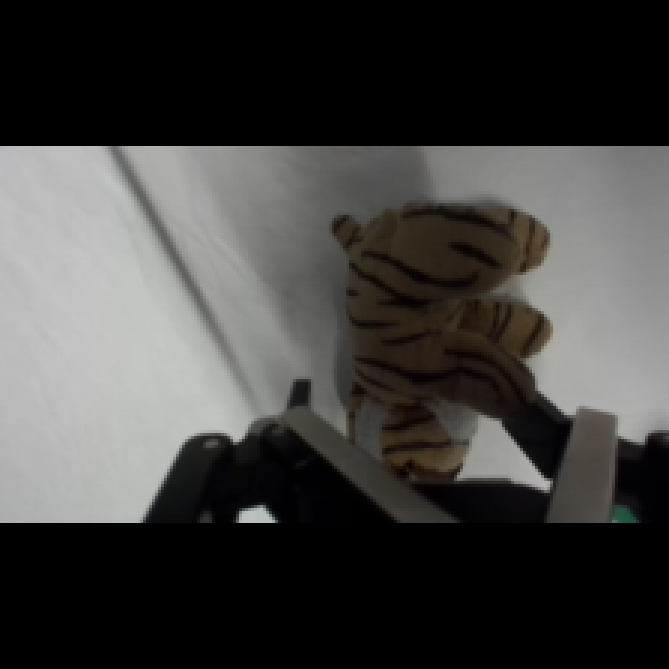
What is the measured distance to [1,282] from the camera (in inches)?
7.99

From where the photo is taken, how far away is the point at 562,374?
0.190 m

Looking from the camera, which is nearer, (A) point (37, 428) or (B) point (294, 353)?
(B) point (294, 353)

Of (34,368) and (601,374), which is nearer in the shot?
(601,374)

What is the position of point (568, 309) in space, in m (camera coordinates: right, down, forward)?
(0.116, -0.015, 0.180)

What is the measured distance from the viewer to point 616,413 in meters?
0.194

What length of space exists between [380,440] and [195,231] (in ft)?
0.452

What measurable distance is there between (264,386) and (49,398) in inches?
5.43

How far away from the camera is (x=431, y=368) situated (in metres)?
0.135

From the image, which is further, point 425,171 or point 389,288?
point 425,171

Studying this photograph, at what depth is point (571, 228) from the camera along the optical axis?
0.554 ft

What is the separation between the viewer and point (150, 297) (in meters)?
0.198

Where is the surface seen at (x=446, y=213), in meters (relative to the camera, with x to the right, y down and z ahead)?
(0.039, -0.044, 0.127)

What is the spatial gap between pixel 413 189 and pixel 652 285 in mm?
124

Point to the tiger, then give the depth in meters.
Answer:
(440,335), 0.135 meters

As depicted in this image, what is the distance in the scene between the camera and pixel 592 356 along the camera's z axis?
0.611ft

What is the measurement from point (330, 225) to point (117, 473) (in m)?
0.209

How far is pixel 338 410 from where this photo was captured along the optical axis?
0.682 ft
